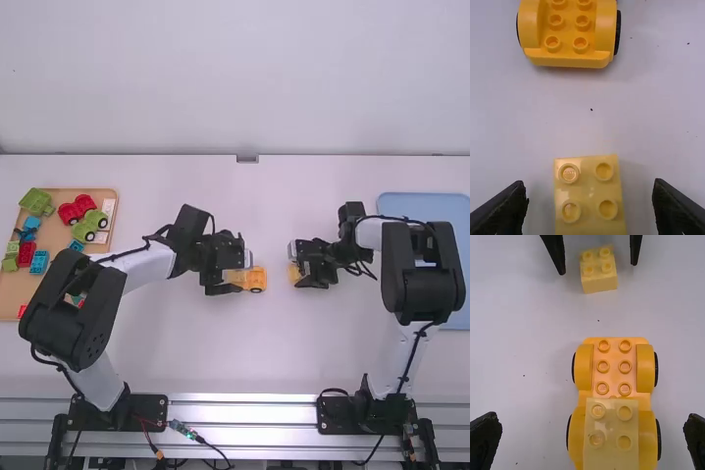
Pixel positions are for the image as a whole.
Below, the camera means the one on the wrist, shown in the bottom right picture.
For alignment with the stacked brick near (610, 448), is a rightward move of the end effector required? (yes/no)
yes
